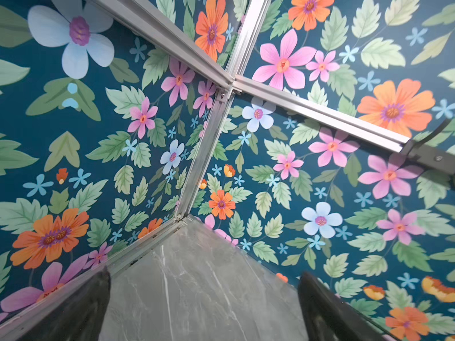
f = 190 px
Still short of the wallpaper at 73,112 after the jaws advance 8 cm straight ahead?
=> yes
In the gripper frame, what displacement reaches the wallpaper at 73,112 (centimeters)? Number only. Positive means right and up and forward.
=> (-16.0, 4.4, 18.7)
